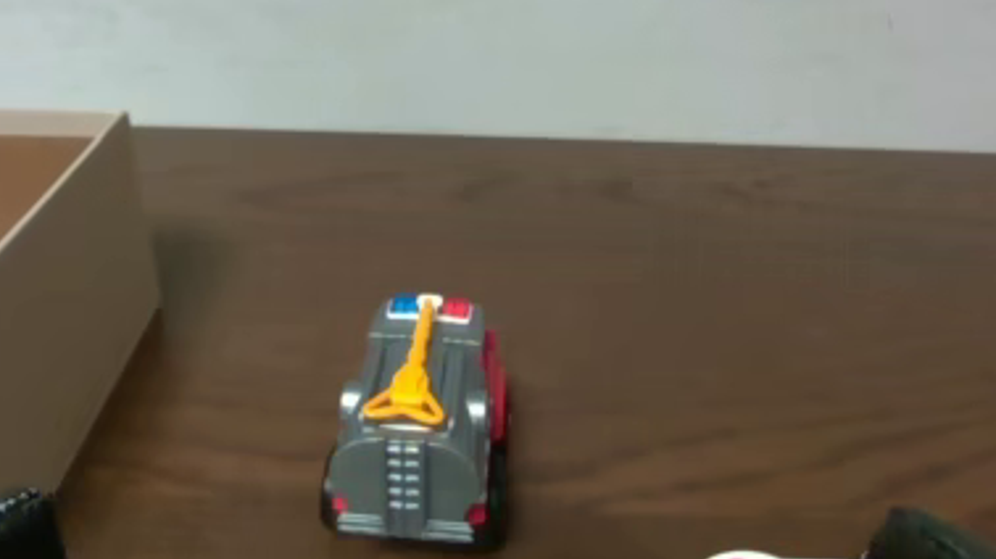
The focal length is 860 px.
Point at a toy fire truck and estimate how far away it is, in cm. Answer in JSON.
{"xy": [415, 475], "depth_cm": 28.2}
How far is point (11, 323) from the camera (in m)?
0.291
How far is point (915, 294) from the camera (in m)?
0.453
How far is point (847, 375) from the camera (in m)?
0.392
